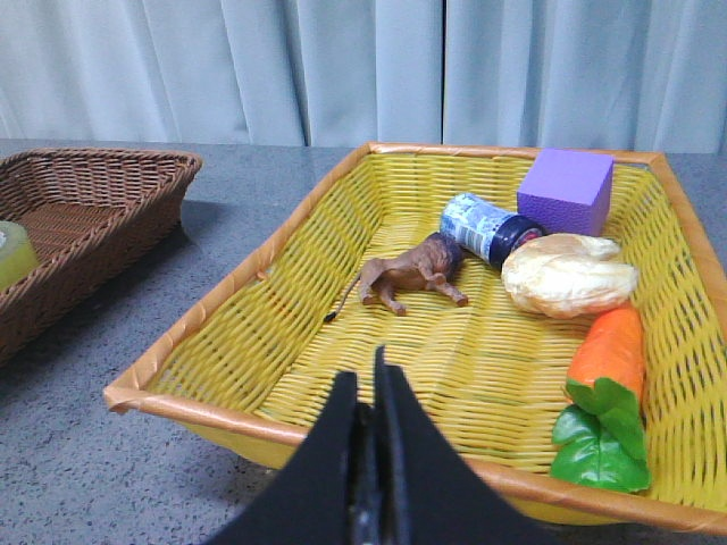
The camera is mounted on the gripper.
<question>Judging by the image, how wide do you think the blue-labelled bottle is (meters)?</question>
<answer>0.042 m</answer>
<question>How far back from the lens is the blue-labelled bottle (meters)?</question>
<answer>0.444 m</answer>
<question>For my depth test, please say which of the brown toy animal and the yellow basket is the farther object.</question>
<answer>The brown toy animal</answer>
